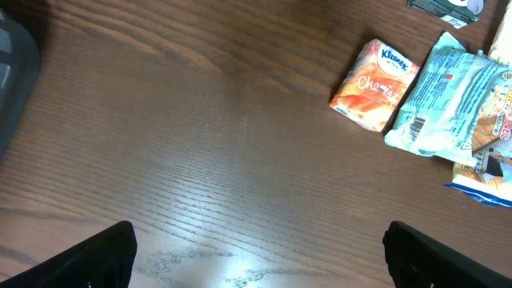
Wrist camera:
Input: From the camera's view, a person staring at the green packet at <461, 79> hears 'look at the orange Kleenex pack'. Which way do they turn, left or right?
A. left
B. right
Output: A
Input: Would cropping away the left half of this picture keep the orange Kleenex pack in view?
A. yes
B. no
Output: A
Input: Facing the lens head-on, would the green box at <459, 12> be off to your right or left?
A. left
B. right
Output: A
